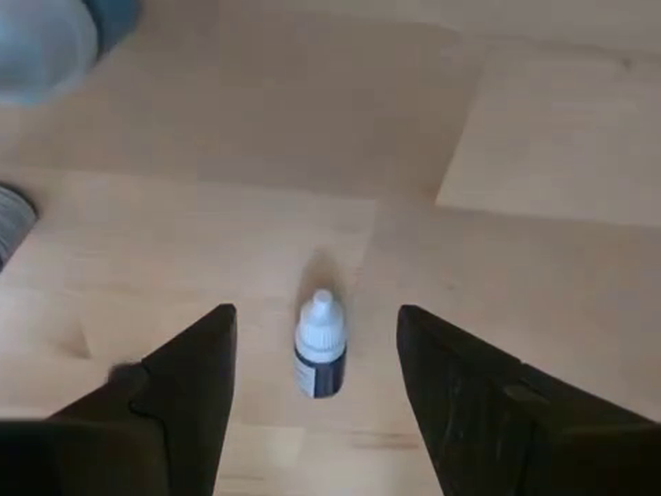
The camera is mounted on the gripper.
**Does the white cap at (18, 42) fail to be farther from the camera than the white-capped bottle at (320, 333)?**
yes

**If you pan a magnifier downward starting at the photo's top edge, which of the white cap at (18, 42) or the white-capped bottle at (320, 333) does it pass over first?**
the white cap

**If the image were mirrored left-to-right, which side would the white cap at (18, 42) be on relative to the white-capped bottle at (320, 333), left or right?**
right

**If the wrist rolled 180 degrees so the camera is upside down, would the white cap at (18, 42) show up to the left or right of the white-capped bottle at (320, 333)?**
right

